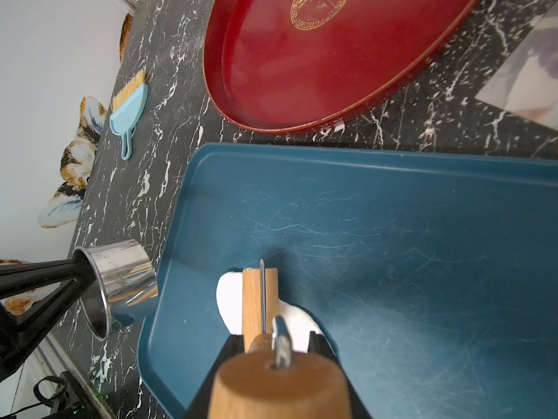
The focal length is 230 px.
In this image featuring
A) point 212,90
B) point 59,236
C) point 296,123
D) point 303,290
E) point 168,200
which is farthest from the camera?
point 59,236

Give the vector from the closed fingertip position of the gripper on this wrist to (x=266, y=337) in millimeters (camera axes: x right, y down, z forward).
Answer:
(-6, -2, 3)

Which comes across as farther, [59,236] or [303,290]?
[59,236]

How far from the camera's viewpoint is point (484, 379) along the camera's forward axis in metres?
0.12

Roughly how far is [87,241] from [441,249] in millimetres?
512

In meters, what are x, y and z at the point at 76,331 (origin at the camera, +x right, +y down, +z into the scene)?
(-0.329, 0.185, 0.375)

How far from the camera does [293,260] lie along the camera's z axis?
193 mm

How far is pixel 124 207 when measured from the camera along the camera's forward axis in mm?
360

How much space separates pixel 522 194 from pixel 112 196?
0.49 meters

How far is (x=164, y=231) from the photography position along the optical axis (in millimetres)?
299

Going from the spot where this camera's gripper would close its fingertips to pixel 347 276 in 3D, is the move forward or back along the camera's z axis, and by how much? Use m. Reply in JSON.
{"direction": "forward", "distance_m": 0.073}

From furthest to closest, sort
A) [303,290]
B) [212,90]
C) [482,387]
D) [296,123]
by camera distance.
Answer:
[212,90]
[296,123]
[303,290]
[482,387]

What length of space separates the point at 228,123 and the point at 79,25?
1.814 feet

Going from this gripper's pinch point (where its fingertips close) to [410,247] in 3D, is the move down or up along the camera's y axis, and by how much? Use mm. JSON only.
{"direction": "up", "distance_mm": 29}

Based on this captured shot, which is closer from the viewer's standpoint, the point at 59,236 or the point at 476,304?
the point at 476,304

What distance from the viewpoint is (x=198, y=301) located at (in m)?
0.24

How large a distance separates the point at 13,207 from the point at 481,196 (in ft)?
2.43

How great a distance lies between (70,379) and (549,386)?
1.771 ft

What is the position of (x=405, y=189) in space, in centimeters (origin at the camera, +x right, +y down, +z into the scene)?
(8.6, -1.2, 16.0)

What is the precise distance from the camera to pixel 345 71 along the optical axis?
199mm

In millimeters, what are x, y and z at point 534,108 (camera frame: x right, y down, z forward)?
(147, -54, 135)

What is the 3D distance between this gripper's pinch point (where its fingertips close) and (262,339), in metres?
0.04

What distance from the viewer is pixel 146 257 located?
0.21m

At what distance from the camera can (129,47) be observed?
44.8cm

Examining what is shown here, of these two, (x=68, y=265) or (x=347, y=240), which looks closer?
(x=347, y=240)

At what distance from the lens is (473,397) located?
4.88 inches

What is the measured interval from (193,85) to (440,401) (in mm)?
379
